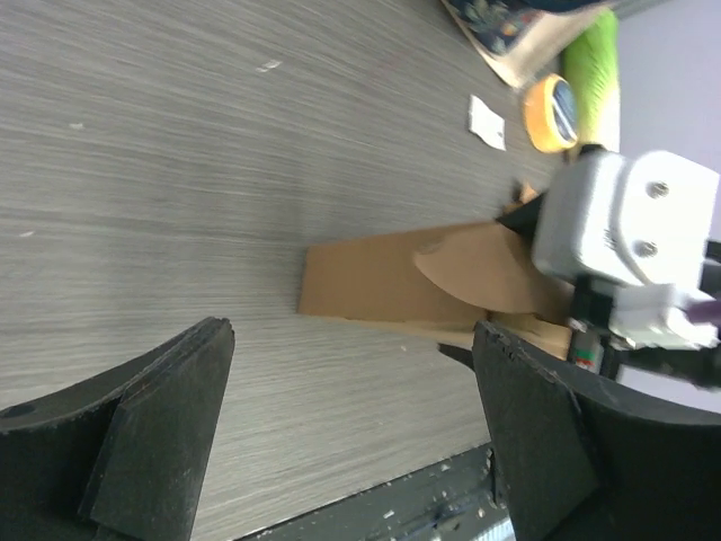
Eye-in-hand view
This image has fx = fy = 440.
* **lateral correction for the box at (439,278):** right: 4.5cm
